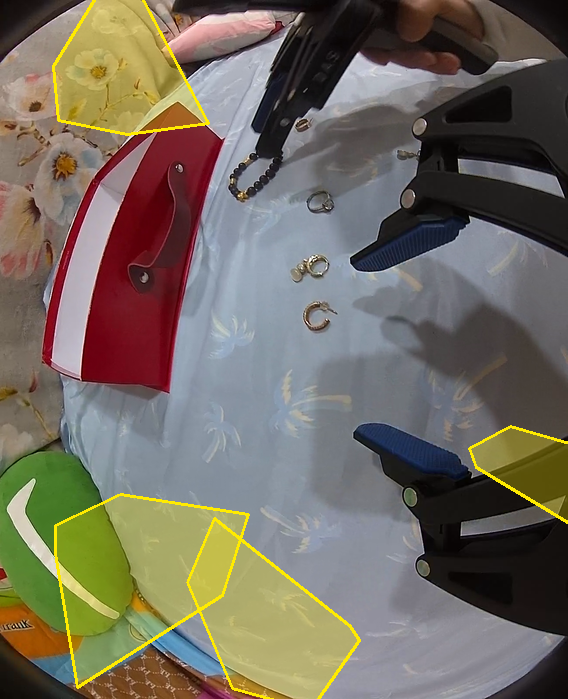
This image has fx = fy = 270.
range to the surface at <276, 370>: 18.1 cm
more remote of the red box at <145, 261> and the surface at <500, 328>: the red box at <145, 261>
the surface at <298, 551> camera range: 15.2 cm
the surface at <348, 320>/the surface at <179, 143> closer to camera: the surface at <348, 320>
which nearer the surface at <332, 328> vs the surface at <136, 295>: the surface at <332, 328>
